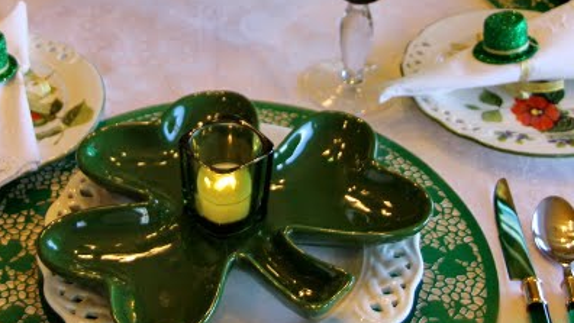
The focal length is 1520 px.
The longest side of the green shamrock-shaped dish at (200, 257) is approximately 25 centimeters.
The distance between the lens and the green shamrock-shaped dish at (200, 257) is 99 centimeters.
